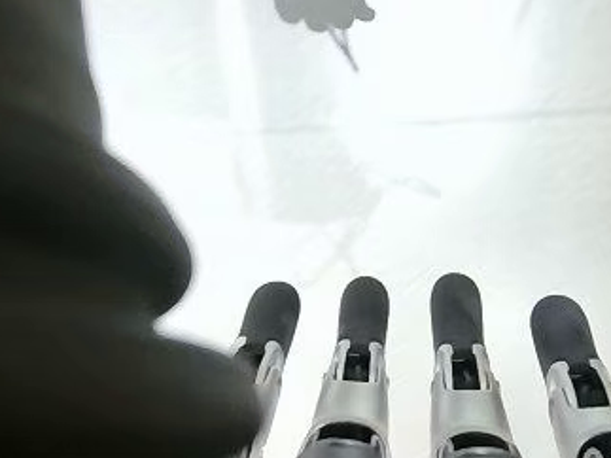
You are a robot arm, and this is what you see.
> Quick one: depth of the surface at (345, 245)? Answer in millimeters. No need to be exact.
605
> How far does the camera sit from the surface at (441, 4)? Answer in millimeters. No need to be exact.
515
> The surface at (330, 237) to the surface at (441, 4), how far? Answer in millimeters. No need to be exact.
244
> Tell me the distance between the camera and the surface at (390, 35). Answer in millimeters. No need to be exact.
530
> how far away is the surface at (511, 328) from the camera in this shot
Answer in millimeters. No need to be exact.
601
